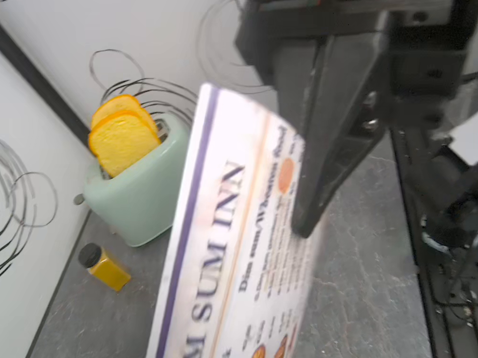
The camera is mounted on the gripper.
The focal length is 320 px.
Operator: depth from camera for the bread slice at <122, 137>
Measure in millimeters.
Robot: 557 mm
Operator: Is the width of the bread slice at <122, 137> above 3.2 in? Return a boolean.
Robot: true
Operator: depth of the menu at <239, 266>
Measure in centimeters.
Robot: 12.0 cm
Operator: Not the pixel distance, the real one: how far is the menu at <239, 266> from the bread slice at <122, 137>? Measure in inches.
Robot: 19.3 in
